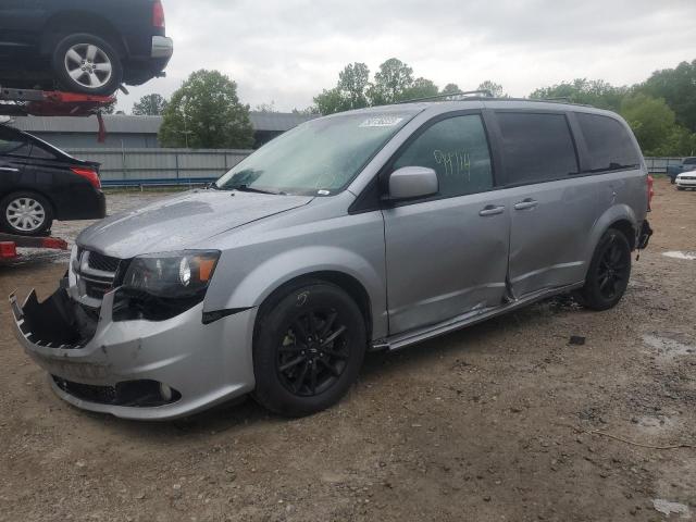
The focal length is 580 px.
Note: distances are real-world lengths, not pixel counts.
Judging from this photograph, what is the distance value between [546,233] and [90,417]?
326 centimetres

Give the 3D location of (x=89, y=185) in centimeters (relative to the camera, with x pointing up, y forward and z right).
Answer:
(100, 762, -342)

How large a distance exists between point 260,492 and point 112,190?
2196cm

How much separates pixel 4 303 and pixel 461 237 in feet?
14.4

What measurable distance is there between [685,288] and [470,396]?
375 centimetres

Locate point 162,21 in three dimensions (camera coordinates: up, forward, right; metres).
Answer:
(3.31, 7.95, -2.56)

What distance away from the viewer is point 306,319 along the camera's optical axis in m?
3.04

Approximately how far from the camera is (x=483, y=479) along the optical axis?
8.39 feet

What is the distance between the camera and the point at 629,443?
2840mm

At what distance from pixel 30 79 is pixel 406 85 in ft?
238

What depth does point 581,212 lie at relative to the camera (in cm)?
453

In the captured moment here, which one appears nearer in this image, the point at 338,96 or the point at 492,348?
the point at 492,348

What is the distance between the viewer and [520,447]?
111 inches

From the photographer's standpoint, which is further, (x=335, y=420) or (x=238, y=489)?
(x=335, y=420)

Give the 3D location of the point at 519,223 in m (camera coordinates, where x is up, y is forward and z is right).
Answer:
(0.26, 4.03, 1.20)

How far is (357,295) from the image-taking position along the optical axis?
10.8 ft

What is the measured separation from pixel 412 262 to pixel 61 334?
1989 millimetres

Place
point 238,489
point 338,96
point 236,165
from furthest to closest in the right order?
point 338,96 → point 236,165 → point 238,489

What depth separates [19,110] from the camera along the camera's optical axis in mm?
7543

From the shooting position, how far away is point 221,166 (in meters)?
26.9

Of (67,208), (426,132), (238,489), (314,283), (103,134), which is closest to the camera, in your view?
(238,489)

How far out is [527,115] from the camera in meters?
4.34

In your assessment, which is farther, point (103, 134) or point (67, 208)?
point (103, 134)
